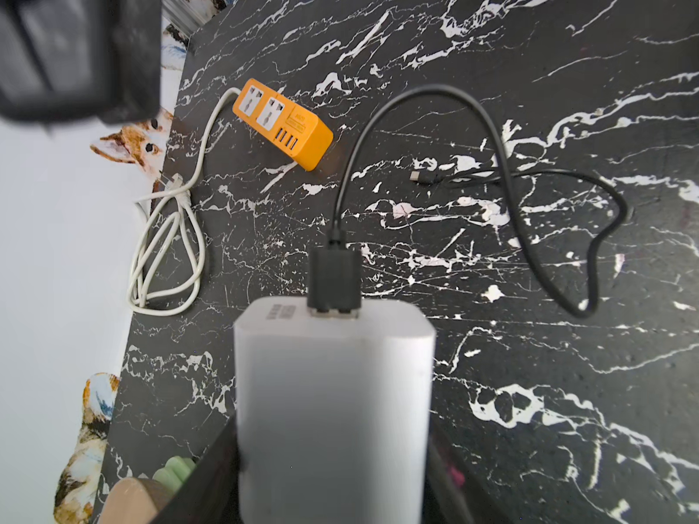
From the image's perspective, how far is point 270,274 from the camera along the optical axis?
0.330 metres

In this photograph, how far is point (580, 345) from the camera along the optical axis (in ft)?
0.636

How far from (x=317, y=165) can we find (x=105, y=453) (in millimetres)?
492

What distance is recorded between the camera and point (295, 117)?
1.034 feet

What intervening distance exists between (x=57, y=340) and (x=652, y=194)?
2.156 ft

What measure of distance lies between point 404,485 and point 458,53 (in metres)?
0.321

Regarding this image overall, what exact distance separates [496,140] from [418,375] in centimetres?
23.1

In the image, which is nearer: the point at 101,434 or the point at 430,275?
the point at 430,275

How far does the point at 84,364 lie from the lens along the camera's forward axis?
424 mm

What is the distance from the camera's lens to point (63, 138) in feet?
1.376

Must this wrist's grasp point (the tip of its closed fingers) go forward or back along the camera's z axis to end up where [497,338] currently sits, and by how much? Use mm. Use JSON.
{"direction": "forward", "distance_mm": 119}

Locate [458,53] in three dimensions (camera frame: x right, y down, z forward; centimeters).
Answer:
(10.0, -18.0, 27.4)

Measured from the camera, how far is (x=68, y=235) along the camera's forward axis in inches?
16.38

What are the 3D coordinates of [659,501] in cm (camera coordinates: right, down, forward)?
(16.2, 11.7, 16.7)

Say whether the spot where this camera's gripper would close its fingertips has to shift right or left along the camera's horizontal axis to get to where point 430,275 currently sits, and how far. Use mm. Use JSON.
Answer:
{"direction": "right", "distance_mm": 71}

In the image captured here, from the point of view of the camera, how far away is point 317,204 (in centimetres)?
31.7

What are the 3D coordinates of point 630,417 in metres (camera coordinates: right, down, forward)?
(0.158, 0.082, 0.178)

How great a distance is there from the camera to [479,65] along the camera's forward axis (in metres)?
0.262

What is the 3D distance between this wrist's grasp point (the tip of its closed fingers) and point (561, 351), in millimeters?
174

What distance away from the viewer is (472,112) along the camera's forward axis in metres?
0.257

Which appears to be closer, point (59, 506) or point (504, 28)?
point (504, 28)

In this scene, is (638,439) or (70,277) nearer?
(638,439)

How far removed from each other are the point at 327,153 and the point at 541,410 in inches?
11.07

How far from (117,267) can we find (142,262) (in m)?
0.056

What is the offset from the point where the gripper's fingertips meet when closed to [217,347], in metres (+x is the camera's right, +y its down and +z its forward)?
(-0.154, 0.048, 0.251)

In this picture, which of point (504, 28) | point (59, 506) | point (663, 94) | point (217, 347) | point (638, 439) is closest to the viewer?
point (638, 439)

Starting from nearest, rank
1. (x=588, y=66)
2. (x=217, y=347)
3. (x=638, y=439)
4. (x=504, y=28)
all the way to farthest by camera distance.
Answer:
1. (x=638, y=439)
2. (x=588, y=66)
3. (x=504, y=28)
4. (x=217, y=347)
